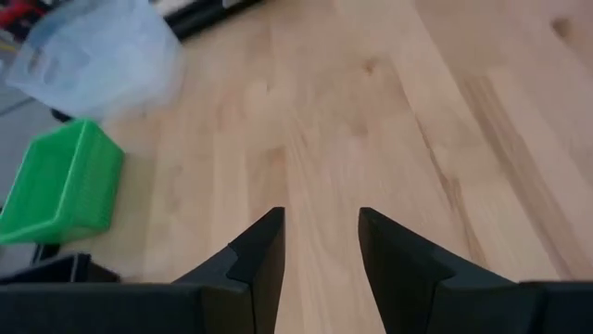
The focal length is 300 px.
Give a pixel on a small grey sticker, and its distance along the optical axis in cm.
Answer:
(34, 61), 44.7 cm

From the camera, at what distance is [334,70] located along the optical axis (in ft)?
1.169

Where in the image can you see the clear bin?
(94, 50)

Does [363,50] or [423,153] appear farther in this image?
[363,50]

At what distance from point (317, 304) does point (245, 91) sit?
280 millimetres

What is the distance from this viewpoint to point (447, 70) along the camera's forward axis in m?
0.299

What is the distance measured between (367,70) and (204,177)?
0.748 ft

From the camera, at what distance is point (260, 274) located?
65 millimetres

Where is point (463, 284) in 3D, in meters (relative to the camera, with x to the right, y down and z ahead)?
(0.031, 0.021, 0.055)

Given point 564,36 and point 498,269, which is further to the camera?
point 564,36

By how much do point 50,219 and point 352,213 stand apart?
1.342 ft

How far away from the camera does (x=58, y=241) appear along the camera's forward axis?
39.0 cm

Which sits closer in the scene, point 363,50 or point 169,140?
point 363,50

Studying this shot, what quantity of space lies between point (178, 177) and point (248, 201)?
11.8 centimetres

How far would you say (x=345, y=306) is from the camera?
0.789 ft

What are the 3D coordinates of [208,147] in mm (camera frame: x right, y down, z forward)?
(-117, -29, 385)

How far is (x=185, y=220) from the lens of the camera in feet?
1.135

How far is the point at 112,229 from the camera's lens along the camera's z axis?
0.387 meters

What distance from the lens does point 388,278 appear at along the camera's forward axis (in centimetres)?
8.4
